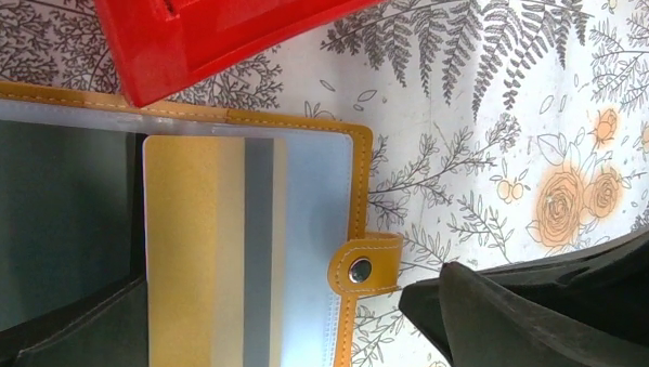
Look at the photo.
Give me the depth of the point at (142, 67).
~10.2 centimetres

Tell me the distance from the viewpoint to the point at (550, 200).
~24.7 centimetres

Need the farther of the point at (461, 54) and the point at (539, 282) from the camera.
the point at (461, 54)

Depth reading at the point at (584, 305)?
~11.5 centimetres

